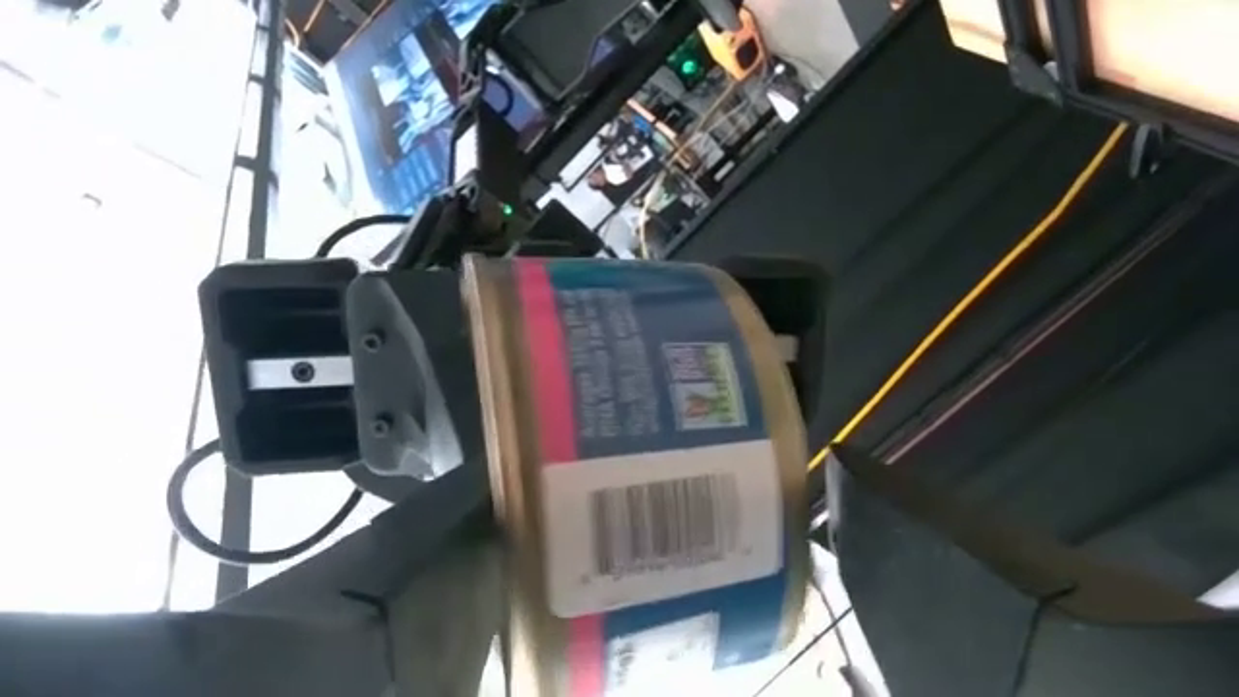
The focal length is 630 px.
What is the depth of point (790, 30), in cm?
374.5
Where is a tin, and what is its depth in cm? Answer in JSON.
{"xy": [647, 455], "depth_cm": 8.5}
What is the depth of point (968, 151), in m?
1.648
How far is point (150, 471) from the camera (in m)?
2.110
